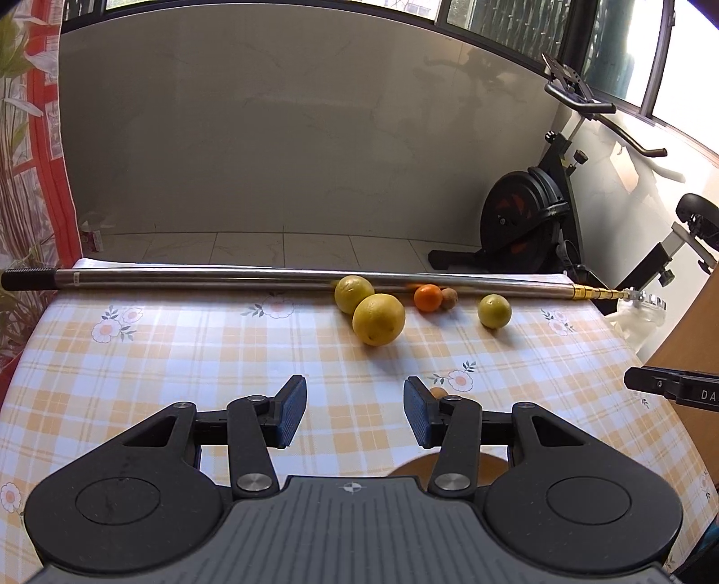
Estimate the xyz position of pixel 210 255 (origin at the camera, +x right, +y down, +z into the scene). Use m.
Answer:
(-0.570, -0.192, 1.254)

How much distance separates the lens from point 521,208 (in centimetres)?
118.9

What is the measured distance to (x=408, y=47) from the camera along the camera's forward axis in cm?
100.1

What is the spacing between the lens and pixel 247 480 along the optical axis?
0.061 metres

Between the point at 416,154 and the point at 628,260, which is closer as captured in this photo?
the point at 628,260

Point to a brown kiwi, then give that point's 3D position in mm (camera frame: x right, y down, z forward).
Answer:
[449, 298], at (129, -7, 440)

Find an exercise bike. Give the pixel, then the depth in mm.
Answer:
(525,220), 1157 mm

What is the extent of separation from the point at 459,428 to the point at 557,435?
0.029m

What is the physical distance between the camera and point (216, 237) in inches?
53.31

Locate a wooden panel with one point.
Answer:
(687,337)

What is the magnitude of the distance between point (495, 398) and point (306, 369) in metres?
0.212

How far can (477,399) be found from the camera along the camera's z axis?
0.342 meters

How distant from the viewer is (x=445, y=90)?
1.136 metres

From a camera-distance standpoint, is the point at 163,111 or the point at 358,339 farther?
the point at 163,111

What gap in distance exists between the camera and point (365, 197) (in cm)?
142.1

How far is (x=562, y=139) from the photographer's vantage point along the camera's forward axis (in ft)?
3.125

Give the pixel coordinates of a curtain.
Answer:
(27, 179)

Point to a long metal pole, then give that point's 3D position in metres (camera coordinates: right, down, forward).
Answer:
(269,276), at (-0.104, -0.033, 0.406)

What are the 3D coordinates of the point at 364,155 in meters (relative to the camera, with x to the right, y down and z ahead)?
(0.044, -0.609, 1.286)

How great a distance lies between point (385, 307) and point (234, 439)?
284mm

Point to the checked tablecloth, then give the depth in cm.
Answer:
(179, 359), 31.0 cm

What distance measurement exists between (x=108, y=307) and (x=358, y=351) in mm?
314

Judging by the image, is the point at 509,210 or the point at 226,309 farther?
the point at 509,210
